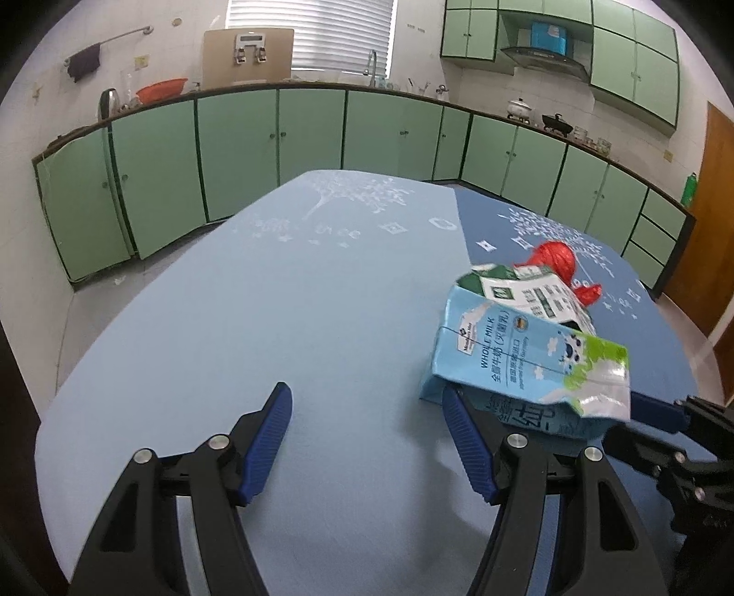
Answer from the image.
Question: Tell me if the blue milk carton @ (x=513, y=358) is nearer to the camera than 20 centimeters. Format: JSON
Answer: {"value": true}

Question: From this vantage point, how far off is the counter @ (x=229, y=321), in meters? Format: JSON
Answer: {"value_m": 0.171}

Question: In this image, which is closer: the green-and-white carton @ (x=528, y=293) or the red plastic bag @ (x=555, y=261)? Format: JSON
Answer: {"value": "green-and-white carton"}

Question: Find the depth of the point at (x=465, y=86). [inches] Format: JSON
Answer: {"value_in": 86.4}

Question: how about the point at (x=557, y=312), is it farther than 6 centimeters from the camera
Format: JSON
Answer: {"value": true}

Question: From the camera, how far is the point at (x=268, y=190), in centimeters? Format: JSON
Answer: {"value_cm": 141.1}

